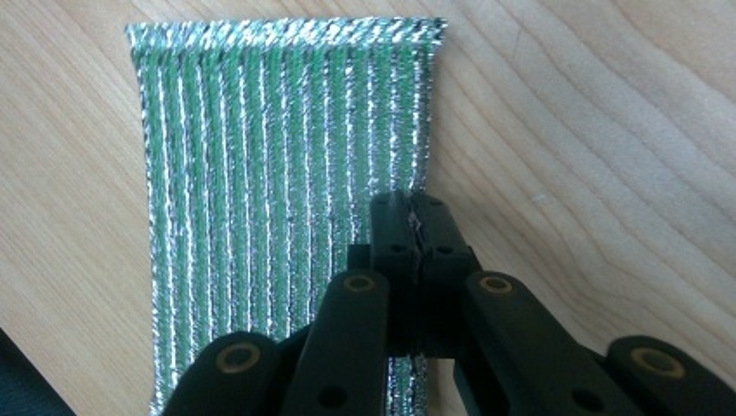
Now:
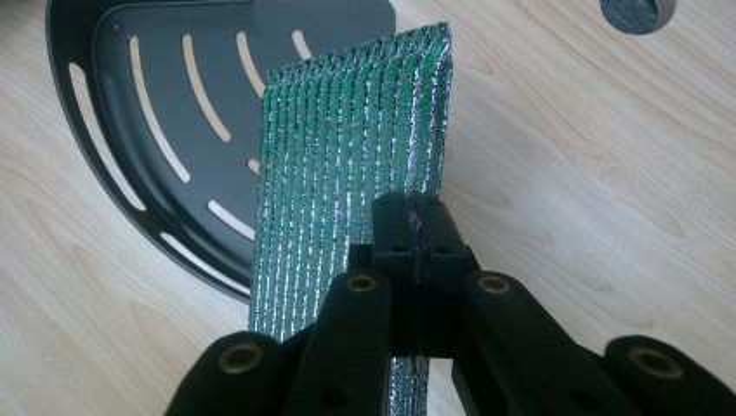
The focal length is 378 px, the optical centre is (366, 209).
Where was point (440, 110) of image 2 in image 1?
moved
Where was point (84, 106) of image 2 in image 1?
out of view
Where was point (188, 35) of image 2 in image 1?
out of view
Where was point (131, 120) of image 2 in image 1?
out of view
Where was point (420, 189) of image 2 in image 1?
moved
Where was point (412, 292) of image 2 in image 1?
on the gripper
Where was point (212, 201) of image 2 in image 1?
out of view
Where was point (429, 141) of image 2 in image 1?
moved
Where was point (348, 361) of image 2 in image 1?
on the gripper
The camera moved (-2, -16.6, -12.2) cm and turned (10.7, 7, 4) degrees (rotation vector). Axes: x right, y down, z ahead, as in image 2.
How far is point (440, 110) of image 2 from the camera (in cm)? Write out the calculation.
Match in image 1: it moved, so can't triangulate
Estimated depth ≈ 11.2 cm
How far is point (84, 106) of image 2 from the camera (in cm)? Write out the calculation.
Match in image 1: out of view, so can't triangulate
Estimated depth ≈ 26.7 cm
